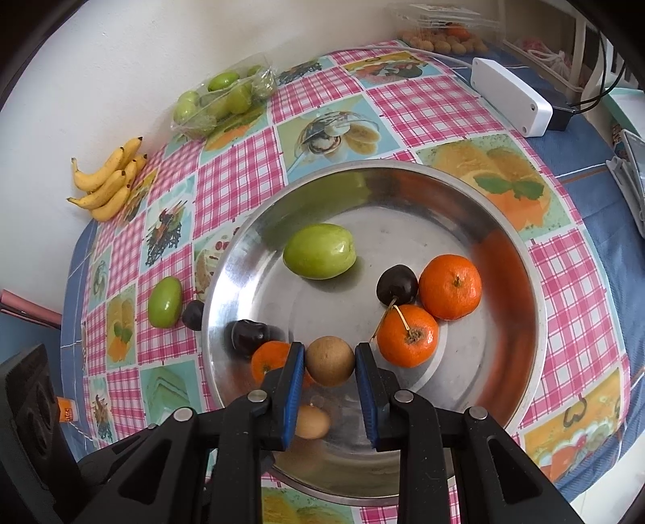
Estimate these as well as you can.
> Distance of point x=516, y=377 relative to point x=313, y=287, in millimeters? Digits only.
158
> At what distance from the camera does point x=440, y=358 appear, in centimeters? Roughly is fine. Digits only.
15
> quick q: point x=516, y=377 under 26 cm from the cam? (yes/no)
Yes.
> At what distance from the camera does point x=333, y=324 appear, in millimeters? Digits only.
177
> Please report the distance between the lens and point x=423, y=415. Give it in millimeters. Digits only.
69
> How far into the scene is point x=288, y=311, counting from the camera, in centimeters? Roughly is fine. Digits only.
19
